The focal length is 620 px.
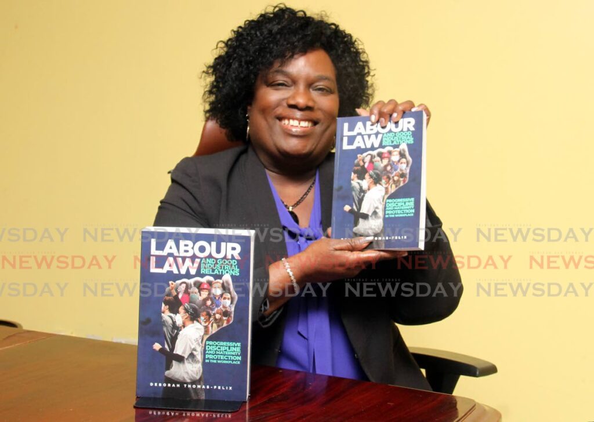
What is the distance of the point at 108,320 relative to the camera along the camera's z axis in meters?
2.55

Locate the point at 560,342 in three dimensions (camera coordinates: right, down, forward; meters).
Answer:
(0.76, 0.38, 1.81)

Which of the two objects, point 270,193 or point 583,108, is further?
point 583,108

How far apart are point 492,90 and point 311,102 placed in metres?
0.72

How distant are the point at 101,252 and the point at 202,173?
135cm

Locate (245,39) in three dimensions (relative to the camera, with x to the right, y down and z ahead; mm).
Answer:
(-125, -413, 1495)

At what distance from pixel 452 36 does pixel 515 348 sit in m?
0.96

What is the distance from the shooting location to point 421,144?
1.07 metres

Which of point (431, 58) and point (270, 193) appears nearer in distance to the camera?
point (270, 193)

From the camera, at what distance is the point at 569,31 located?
5.71 ft

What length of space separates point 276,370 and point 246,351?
0.20 meters

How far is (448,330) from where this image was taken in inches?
76.8

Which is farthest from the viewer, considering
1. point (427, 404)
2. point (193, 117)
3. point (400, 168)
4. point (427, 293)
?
point (193, 117)

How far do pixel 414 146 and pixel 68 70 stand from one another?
6.39ft

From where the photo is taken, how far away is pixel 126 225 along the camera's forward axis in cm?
249

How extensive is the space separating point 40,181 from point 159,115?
2.11 feet

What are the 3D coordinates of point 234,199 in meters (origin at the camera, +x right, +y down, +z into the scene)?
(-0.14, -0.03, 1.38)

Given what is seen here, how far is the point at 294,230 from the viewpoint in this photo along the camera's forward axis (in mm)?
1354

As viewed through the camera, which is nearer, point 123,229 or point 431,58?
point 431,58

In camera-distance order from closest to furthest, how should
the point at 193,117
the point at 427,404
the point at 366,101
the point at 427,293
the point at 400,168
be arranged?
the point at 427,404
the point at 400,168
the point at 427,293
the point at 366,101
the point at 193,117

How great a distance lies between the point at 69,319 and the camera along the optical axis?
2619 millimetres

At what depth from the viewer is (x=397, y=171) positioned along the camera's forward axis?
3.50 feet

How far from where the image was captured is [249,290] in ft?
2.88
